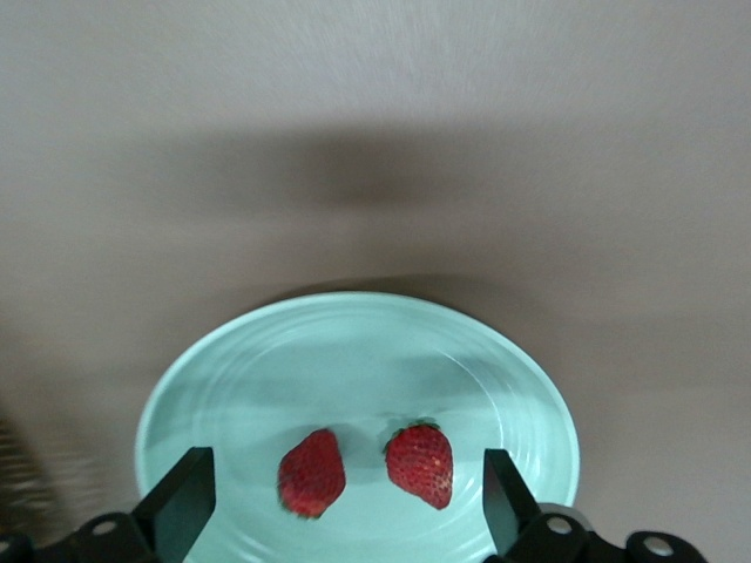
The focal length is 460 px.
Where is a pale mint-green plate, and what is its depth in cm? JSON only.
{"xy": [358, 364], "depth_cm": 20.3}
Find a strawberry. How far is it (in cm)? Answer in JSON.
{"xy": [311, 469], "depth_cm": 20.3}
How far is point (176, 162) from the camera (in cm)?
17.3
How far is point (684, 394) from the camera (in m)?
0.218
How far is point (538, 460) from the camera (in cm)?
21.5
